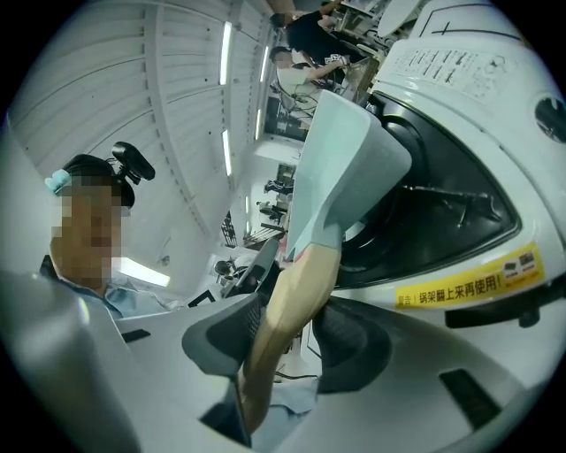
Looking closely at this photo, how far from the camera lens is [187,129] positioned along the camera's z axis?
6.111 ft

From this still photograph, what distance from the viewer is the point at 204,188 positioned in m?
3.27

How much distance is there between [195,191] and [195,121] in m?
1.61

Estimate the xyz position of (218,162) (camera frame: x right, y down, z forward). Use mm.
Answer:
(-2028, -1992, 3597)

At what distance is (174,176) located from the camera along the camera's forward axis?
2018 millimetres

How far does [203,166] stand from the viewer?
9.607 ft

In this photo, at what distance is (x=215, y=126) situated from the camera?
2.72 metres

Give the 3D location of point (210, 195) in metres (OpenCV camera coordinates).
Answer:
(-2.278, -0.953, 3.675)

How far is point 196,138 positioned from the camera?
7.401 ft

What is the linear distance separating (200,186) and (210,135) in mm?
1309

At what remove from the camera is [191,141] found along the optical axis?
83.88 inches

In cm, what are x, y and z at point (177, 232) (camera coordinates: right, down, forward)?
(-241.6, 11.0, 250.8)

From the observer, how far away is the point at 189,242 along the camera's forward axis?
10.216ft

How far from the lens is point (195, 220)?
3.17 m
